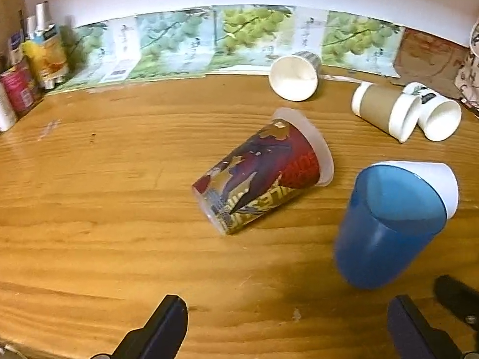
Figure out the length of the printed cup at pixel (264, 180).
A. 0.461 metres
B. 0.236 metres
C. 0.121 metres
=> C
Give me the width of the printed cup at pixel (264, 180), please.
A. 0.405 metres
B. 0.121 metres
C. 0.066 metres
D. 0.222 metres
=> C
Depth estimate for the printed cup at pixel (264, 180), please.
A. 0.251 metres
B. 1.123 metres
C. 0.531 metres
D. 2.376 metres
=> A
